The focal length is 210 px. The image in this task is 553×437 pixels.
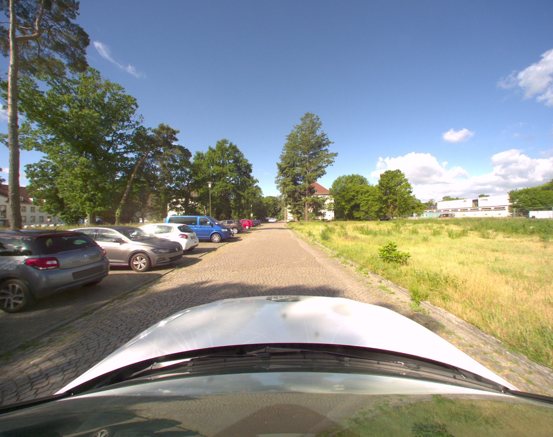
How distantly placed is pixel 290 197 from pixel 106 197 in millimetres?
39664

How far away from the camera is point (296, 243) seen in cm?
1284

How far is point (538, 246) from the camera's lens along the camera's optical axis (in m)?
9.02

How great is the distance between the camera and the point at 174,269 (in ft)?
23.0

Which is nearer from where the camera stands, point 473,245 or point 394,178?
point 473,245

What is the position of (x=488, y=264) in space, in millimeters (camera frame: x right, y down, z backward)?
(5685, 1285, -5650)

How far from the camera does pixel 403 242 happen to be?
11004 millimetres

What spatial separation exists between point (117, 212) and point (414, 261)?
43.5 m

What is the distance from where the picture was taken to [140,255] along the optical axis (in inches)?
260

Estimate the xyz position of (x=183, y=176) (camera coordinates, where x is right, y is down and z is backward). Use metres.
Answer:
(-25.00, -10.36, -53.41)

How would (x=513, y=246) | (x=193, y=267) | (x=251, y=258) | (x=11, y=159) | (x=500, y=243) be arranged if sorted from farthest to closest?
1. (x=11, y=159)
2. (x=500, y=243)
3. (x=513, y=246)
4. (x=251, y=258)
5. (x=193, y=267)

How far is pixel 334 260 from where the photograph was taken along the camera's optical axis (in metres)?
7.58

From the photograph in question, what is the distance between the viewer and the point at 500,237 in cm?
1215

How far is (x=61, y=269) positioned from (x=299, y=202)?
173 ft

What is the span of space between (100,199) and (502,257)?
159 ft

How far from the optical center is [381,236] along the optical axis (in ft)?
46.6

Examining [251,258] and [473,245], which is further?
[473,245]

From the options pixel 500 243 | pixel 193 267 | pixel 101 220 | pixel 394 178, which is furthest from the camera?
pixel 101 220

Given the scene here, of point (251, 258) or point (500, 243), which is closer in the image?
point (251, 258)

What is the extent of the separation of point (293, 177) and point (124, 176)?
3768cm

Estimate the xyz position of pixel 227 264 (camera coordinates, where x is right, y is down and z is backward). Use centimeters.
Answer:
(-186, 163, -725)

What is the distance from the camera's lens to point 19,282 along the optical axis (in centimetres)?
381

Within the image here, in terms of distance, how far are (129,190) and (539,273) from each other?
1862 inches
